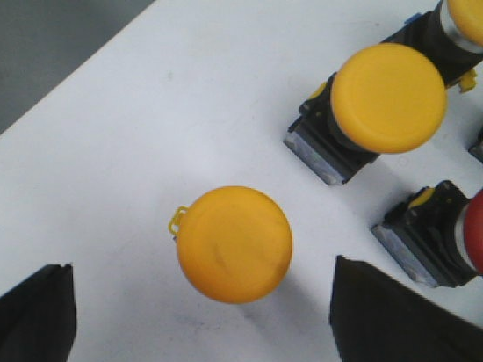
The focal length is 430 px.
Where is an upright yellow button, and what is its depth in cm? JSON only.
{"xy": [234, 243], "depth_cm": 13.9}
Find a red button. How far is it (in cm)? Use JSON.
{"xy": [439, 235], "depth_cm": 16.5}
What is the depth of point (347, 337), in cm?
10.7
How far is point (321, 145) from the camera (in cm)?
18.6
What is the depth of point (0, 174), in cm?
21.5
